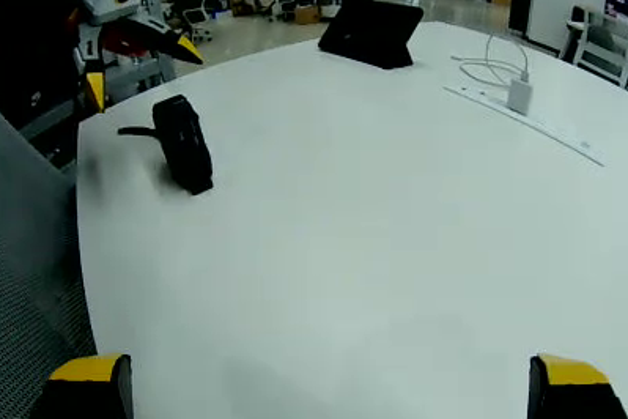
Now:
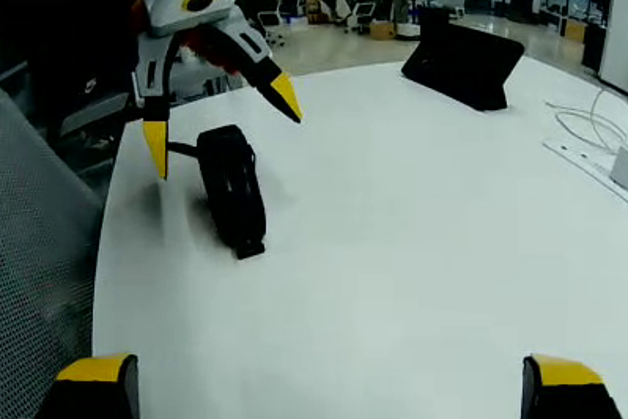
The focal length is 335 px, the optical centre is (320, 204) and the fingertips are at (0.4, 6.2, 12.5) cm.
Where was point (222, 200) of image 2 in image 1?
[176, 149]
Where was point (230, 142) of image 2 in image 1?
[179, 106]
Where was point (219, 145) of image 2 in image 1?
[171, 110]
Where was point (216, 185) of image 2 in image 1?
[171, 140]
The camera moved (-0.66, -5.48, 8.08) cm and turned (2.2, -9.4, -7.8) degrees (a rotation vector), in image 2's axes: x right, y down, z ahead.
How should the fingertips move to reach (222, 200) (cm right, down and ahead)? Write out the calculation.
In image 1: (176, 149)
Lens distortion: too large to triangulate
Estimated depth ≈ 26.2 cm
Right of the camera = (x - centre x) × depth / focal length = (222 - 320) × 26.2 / 335 = -7.7 cm
Down from the camera = (y - centre y) × depth / focal length = (200 - 204) × 26.2 / 335 = -0.3 cm
From the fingertips = (right, down, depth) - fingertips = (-7.7, -0.3, 26.2) - (0.4, 6.2, 12.5) = (-8.1, -6.5, 13.7) cm
Between the fingers? no
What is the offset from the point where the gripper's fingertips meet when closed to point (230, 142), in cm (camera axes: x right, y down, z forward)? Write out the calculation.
In image 1: (179, 106)
Lens distortion: too large to triangulate
Estimated depth ≈ 25.9 cm
Right of the camera ≈ -7.2 cm
Down from the camera ≈ -4.9 cm
From the fingertips = (right, down, depth) - fingertips = (-7.2, -4.9, 25.9) - (0.4, 6.2, 12.5) = (-7.6, -11.1, 13.4) cm
Between the fingers? no
